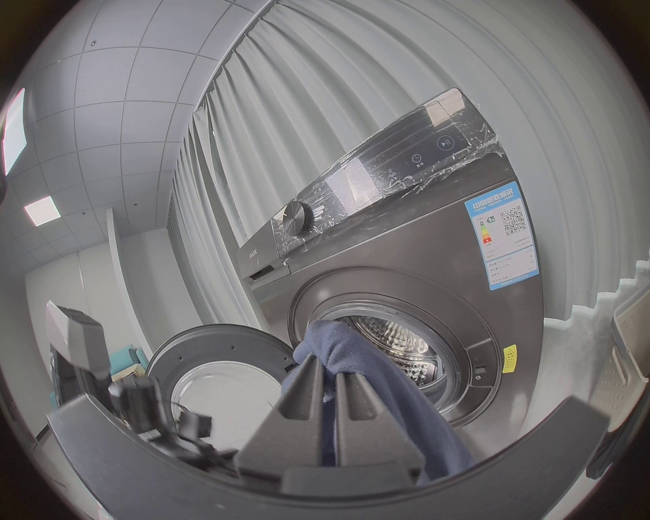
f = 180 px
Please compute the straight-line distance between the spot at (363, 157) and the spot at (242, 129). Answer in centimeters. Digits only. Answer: 135.8
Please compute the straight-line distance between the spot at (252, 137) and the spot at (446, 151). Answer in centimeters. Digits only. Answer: 128.0
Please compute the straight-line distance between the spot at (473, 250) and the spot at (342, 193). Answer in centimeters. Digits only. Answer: 18.2
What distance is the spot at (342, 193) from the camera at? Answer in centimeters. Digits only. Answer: 23.7
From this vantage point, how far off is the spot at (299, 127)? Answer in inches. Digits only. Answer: 32.3
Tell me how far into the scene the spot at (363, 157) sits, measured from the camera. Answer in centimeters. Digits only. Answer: 21.0
